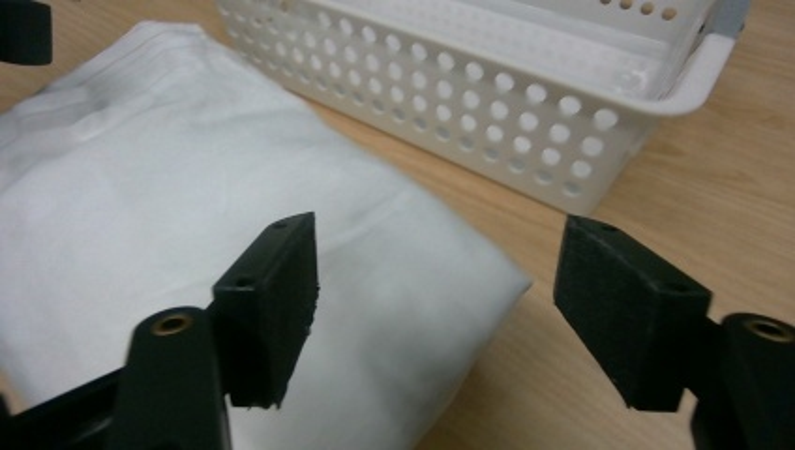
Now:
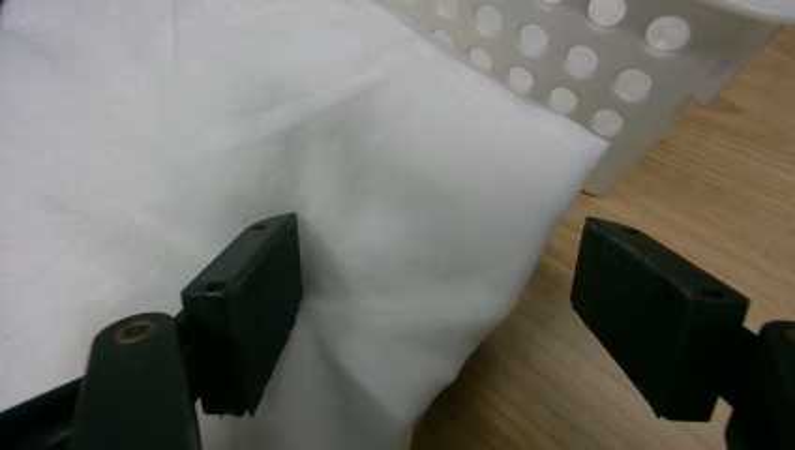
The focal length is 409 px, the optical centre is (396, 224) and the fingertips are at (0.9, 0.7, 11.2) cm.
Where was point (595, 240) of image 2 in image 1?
[574, 237]
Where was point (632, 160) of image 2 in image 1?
[603, 190]
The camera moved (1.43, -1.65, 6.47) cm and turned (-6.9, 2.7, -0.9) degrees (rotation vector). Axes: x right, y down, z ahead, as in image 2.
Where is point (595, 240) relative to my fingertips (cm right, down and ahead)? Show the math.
In image 1: (574, 237)
Lens distortion: small
Without the rotation = (574, 237) rotated by (6.9, -2.7, 0.9) degrees = (552, 190)
Disparity in y = 190 − 240 = -50 px
Pixels from centre = 190 − 224 = -34 px
Depth = (focal length × move down − pixels from centre × move ahead) / disparity = (409 × (-1.65) − (-34) × 6.47) / (-50) = (-674.85 − (-219.98)) / (-50) = -454.87 / (-50) = 9.1 cm
Right of the camera = (x − centre x) × depth / focal length = (595 − 396) × 9.1 / 409 = 4.4 cm
Down from the camera = (y − centre y) × depth / focal length = (240 − 224) × 9.1 / 409 = 0.4 cm
From the fingertips = (right, down, depth) − fingertips = (4.4, 0.4, 9.1) − (0.9, 0.7, 11.2) = (3.5, -0.3, -2.1) cm
Between the fingers? maybe
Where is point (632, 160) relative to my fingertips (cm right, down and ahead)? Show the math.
In image 1: (603, 190)
Lens distortion: small
Without the rotation = (603, 190) rotated by (6.9, -2.7, 0.9) degrees = (583, 144)
Disparity in x = 583 − 632 = -49 px
Pixels from centre = 583 − 396 = 187 px
Depth = (focal length × move right − pixels from centre × move ahead) / disparity = (409 × 1.43 − 187 × 6.47) / (-49) = (584.87 − 1209.89) / (-49) = -625.02 / (-49) = 12.8 cm
Right of the camera = (x − centre x) × depth / focal length = (632 − 396) × 12.8 / 409 = 7.4 cm
Down from the camera = (y − centre y) × depth / focal length = (160 − 224) × 12.8 / 409 = -2.0 cm
From the fingertips = (right, down, depth) − fingertips = (7.4, -2.0, 12.8) − (0.9, 0.7, 11.2) = (6.5, -2.7, 1.6) cm
Between the fingers? no
